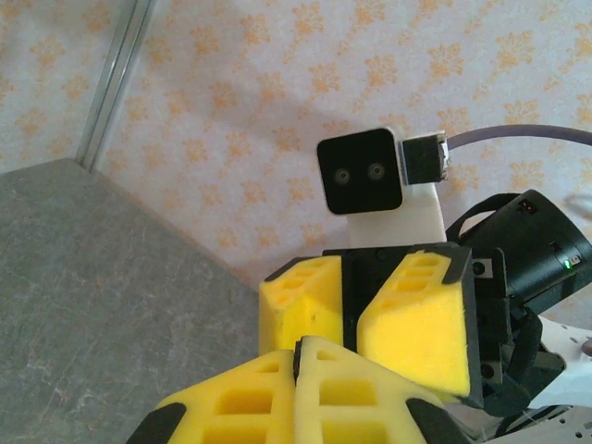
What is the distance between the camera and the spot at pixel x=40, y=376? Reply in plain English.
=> In camera coordinates, the spot at pixel x=40, y=376 has a depth of 417mm.
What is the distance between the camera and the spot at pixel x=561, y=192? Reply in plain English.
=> In camera coordinates, the spot at pixel x=561, y=192 has a depth of 573mm.
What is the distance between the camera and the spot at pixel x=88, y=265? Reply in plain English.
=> In camera coordinates, the spot at pixel x=88, y=265 has a depth of 568mm.
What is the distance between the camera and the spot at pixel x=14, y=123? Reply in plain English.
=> In camera coordinates, the spot at pixel x=14, y=123 has a depth of 578mm.
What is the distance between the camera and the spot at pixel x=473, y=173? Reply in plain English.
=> In camera coordinates, the spot at pixel x=473, y=173 has a depth of 597mm.
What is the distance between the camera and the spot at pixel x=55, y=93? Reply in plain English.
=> In camera coordinates, the spot at pixel x=55, y=93 has a depth of 613mm.
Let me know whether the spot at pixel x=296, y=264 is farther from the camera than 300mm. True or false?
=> false
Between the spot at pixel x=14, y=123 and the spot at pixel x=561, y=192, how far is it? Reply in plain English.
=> In the real scene, the spot at pixel x=561, y=192 and the spot at pixel x=14, y=123 are separated by 882mm, point to point.
